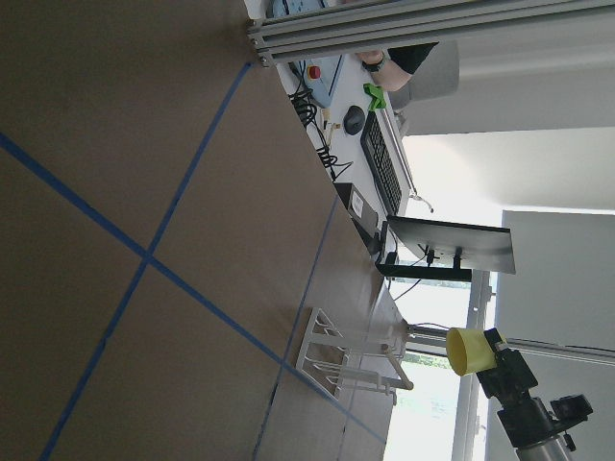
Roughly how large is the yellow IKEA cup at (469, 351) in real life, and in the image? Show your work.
Physical size ≈ 7.6 cm
Endpoints: (464, 328), (475, 372)
Apparent size = √((475 − 464)² + (372 − 328)²) = 45 px
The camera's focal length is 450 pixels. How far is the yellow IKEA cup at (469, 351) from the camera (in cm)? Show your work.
Depth = focal length × physical size / apparent size = 450 × 7.6 / 45 = 76.0 cm
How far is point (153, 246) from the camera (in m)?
0.54
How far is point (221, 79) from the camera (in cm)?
63.4
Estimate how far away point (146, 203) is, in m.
0.53
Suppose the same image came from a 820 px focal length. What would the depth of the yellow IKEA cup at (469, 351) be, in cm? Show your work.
Depth = focal length × physical size / apparent size = 820 × 7.6 / 45 = 138.5 cm
